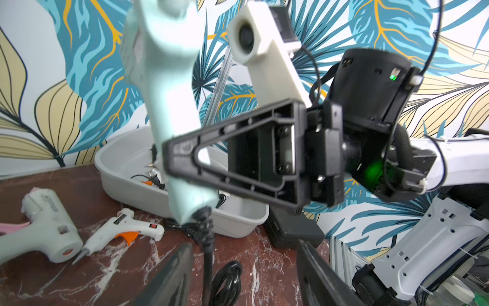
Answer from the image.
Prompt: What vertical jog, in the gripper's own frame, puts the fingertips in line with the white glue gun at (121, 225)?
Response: 19.8 cm down

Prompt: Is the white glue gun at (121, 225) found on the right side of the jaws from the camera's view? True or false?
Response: false

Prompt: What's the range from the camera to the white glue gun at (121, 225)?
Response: 35.2 cm

